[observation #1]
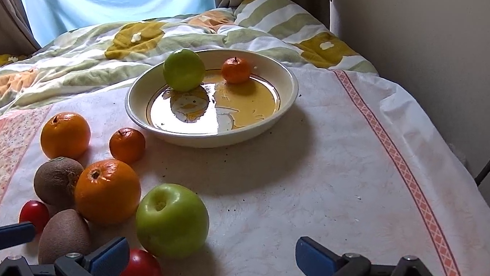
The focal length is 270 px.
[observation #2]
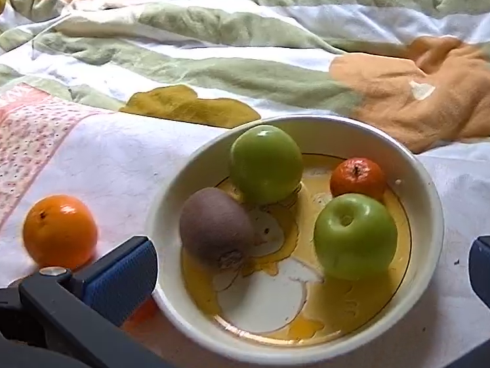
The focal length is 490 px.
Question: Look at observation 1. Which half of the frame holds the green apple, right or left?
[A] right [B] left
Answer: [B]

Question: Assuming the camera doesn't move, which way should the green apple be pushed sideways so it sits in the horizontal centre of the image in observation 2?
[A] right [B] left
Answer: [B]

